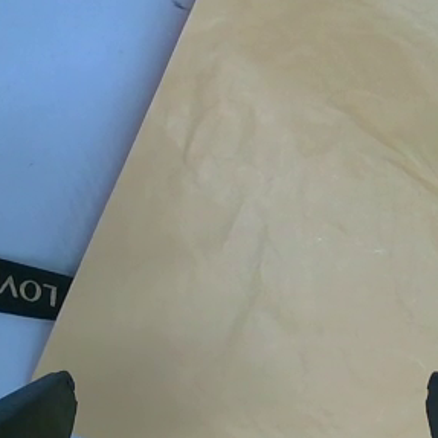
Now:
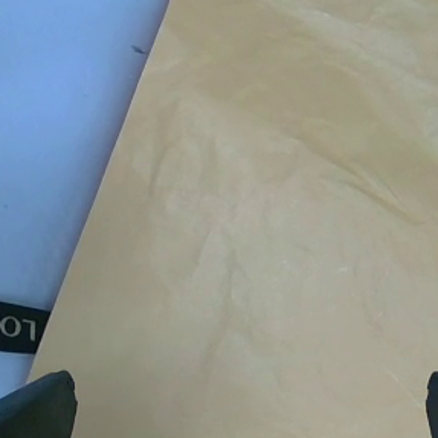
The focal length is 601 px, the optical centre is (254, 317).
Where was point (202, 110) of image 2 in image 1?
[242, 74]
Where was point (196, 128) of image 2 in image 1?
[235, 93]
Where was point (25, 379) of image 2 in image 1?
[43, 345]
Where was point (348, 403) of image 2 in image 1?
[373, 389]
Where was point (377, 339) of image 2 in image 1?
[408, 325]
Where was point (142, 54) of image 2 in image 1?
[183, 9]
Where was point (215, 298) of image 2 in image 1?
[244, 273]
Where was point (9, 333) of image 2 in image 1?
[29, 297]
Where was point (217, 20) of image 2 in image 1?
out of view
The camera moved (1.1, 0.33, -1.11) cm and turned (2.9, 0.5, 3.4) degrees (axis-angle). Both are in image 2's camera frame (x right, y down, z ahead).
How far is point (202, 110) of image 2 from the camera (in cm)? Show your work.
Same point in image 1: (242, 74)
Lens distortion: small
Corrected for the turn = (242, 74) rotated by (-2.9, -0.5, -3.4) degrees = (224, 110)
Shift in x = 224 − 202 = 22 px
Pixels from centre = 224 − 254 = -30 px
Depth = (focal length × move right − pixels from centre × move ahead) / shift = (601 × 1.1 − (-30) × (-1.11)) / 22 = (661.1 − 33.3) / 22 = 627.8 / 22 = 28.5 cm
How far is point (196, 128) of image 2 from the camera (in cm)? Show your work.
Same point in image 1: (235, 93)
Lens distortion: small
Corrected for the turn = (235, 93) rotated by (-2.9, -0.5, -3.4) degrees = (218, 129)
Shift in x = 218 − 196 = 22 px
Pixels from centre = 218 − 254 = -36 px
Depth = (focal length × move right − pixels from centre × move ahead) / shift = (601 × 1.1 − (-36) × (-1.11)) / 22 = (661.1 − 39.96) / 22 = 621.14 / 22 = 28.2 cm
